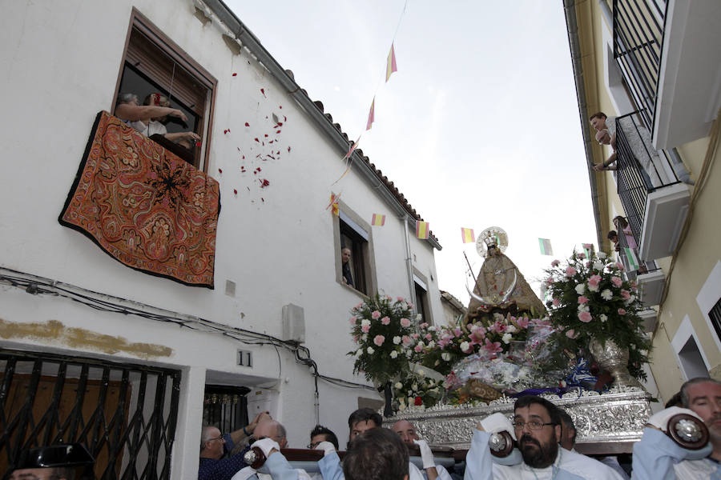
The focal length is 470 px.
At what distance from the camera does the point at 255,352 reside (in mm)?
4395

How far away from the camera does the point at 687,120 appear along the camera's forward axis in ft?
10.5

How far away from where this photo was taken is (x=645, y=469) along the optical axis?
1.79 m

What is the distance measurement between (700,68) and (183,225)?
3.86m

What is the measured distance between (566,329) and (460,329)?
37.2 inches

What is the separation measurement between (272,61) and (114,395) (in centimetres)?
436

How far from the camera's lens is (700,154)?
3697 millimetres

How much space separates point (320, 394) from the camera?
5.11 metres

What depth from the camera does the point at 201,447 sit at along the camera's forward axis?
146 inches

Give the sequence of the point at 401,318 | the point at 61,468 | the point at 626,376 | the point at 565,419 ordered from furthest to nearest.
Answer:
the point at 401,318
the point at 626,376
the point at 565,419
the point at 61,468

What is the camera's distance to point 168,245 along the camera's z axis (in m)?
3.82

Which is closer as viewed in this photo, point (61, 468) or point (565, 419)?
point (61, 468)

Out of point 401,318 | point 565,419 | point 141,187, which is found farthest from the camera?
point 401,318

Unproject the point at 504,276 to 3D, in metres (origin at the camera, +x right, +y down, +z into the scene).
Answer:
(1.60, 0.41, 5.25)

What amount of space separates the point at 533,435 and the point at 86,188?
3.19 metres

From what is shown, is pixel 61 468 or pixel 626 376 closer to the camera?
pixel 61 468

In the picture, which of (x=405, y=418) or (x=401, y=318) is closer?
(x=405, y=418)

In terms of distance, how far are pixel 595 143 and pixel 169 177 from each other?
6.23 metres

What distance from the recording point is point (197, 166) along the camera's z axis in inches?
181

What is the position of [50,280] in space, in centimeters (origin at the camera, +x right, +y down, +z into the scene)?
(-195, 25, 297)

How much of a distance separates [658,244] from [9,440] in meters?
5.32

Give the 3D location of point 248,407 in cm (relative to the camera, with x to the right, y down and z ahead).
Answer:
(-110, 165, 464)

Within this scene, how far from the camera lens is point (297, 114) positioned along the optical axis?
263 inches
